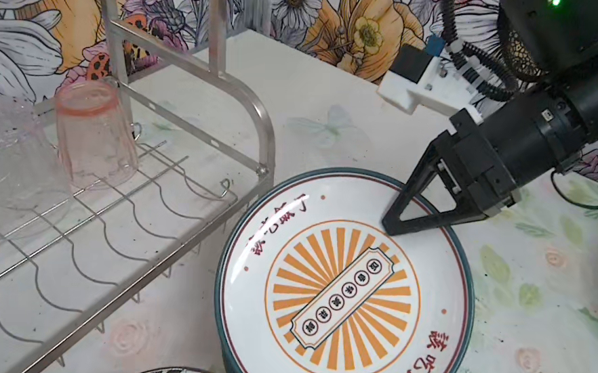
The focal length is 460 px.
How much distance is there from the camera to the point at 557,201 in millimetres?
619

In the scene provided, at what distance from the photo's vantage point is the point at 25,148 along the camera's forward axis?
373 mm

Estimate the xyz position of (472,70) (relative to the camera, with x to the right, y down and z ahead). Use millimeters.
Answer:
(136, -85, 364)

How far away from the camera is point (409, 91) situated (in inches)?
14.93

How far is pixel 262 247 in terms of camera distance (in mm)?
393

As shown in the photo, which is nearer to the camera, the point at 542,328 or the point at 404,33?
the point at 542,328

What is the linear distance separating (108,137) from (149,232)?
10.9cm

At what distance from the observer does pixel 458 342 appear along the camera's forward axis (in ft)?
1.150

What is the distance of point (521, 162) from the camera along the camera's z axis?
13.08 inches

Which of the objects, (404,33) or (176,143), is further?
(404,33)

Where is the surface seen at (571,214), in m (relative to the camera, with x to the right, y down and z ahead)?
(0.354, 0.035, 0.600)

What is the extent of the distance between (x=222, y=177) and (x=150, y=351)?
23.5cm

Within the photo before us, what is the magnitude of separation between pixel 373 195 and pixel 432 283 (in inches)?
3.38

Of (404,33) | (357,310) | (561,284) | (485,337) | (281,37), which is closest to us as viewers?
(357,310)

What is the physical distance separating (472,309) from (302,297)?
136 millimetres

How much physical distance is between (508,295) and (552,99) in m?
0.235

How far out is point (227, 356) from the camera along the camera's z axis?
355 millimetres

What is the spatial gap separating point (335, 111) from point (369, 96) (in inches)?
3.17

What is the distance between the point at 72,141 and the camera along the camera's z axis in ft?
1.366

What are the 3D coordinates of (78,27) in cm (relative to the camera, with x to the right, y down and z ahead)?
(-30.9, -20.8, 64.5)

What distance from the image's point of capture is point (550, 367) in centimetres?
42.9

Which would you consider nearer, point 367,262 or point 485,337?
point 367,262

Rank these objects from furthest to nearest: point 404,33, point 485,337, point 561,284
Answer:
point 404,33 > point 561,284 > point 485,337
